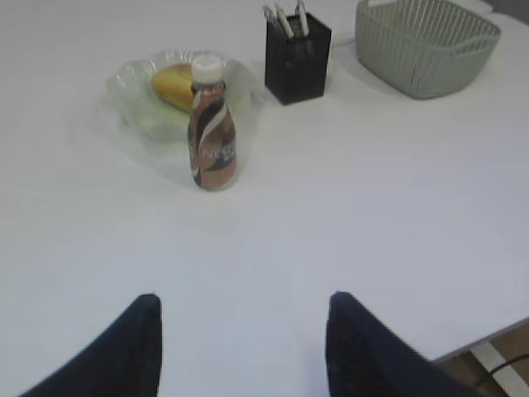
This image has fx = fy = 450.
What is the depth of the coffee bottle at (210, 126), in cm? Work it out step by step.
Physical size: about 15.9 cm
Edges: (208, 55), (213, 188)
Apparent size = sqrt((213 - 208)^2 + (188 - 55)^2) = 133 px
Distance = focal length * physical size / apparent size = 450 * 15.9 / 133 = 53.8 cm
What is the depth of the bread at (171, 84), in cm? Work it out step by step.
Physical size: about 5.5 cm
Edges: (171, 66), (173, 104)
Apparent size = sqrt((173 - 171)^2 + (104 - 66)^2) = 38 px
Distance = focal length * physical size / apparent size = 450 * 5.5 / 38 = 65.1 cm
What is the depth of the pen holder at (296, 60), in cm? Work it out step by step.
Physical size: about 9.4 cm
Edges: (266, 58), (328, 60)
Apparent size = sqrt((328 - 266)^2 + (60 - 58)^2) = 62 px
Distance = focal length * physical size / apparent size = 450 * 9.4 / 62 = 68.2 cm
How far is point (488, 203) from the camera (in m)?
0.54
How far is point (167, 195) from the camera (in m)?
0.56
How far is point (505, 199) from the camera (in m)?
0.55
